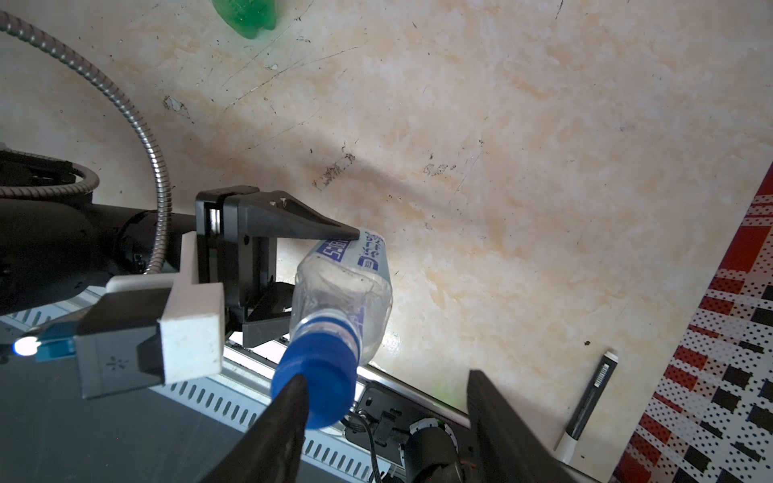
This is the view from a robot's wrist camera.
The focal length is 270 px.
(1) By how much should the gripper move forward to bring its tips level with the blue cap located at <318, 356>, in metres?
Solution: 0.007
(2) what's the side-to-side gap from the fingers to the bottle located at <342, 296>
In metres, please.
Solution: left: 0.027
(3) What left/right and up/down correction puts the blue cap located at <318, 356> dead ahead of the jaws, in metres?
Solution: left: 0.026, then up: 0.008
